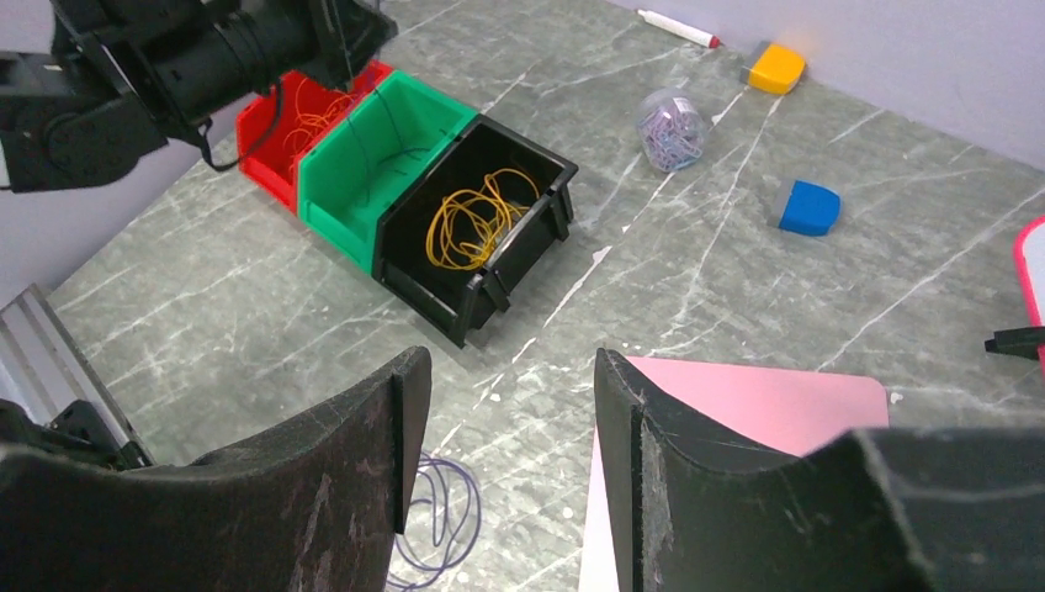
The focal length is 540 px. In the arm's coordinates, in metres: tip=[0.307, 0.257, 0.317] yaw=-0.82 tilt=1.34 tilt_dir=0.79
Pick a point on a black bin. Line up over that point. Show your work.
Black bin: at (444, 290)
Going straight down, the gripper lands at: (596, 491)
Error right in the image ≈ -0.137 m
Error up in the image ≈ 0.186 m
Image right, in the arm's axes = (cos(yaw), sin(yaw)) = (cos(-0.82), sin(-0.82)) = (0.682, -0.731)
Image up, in the arm's axes = (-sin(yaw), cos(yaw)) = (0.731, 0.682)
Move = error right * image right + error up * image up = -0.137 * (0.682, -0.731) + 0.186 * (0.731, 0.682) = (0.043, 0.227) m
Target = tip + move = (0.307, 0.257) + (0.043, 0.227) = (0.350, 0.484) m
Distance to move = sqrt(0.043^2 + 0.227^2) = 0.231 m
Lined up before the move (within 0.02 m)? 0.231 >= 0.02, so no
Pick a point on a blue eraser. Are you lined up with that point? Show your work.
Blue eraser: at (807, 204)
Going straight down, the gripper lands at: (596, 491)
Error right in the image ≈ 0.198 m
Error up in the image ≈ 0.228 m
Image right, in the arm's axes = (cos(yaw), sin(yaw)) = (cos(-0.82), sin(-0.82)) = (0.682, -0.731)
Image up, in the arm's axes = (-sin(yaw), cos(yaw)) = (0.731, 0.682)
Move = error right * image right + error up * image up = 0.198 * (0.682, -0.731) + 0.228 * (0.731, 0.682) = (0.302, 0.011) m
Target = tip + move = (0.307, 0.257) + (0.302, 0.011) = (0.609, 0.268) m
Distance to move = sqrt(0.302^2 + 0.011^2) = 0.302 m
Lined up (within 0.02 m)? 0.302 >= 0.02, so no
